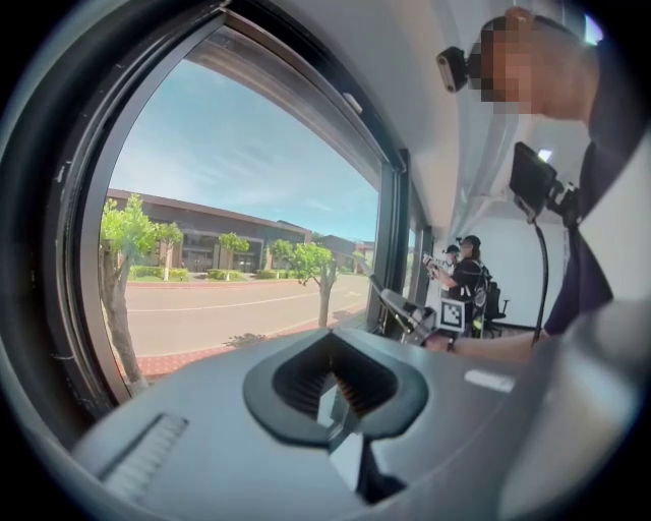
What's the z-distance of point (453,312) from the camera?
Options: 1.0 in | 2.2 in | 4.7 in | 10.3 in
10.3 in
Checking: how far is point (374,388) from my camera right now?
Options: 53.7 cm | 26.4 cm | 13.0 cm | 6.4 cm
6.4 cm
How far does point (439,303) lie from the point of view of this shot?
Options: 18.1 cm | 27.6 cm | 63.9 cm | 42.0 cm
27.6 cm
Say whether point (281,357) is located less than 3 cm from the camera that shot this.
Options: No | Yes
No
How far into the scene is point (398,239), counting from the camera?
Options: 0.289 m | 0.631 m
0.631 m
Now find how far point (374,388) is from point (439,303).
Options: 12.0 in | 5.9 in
12.0 in
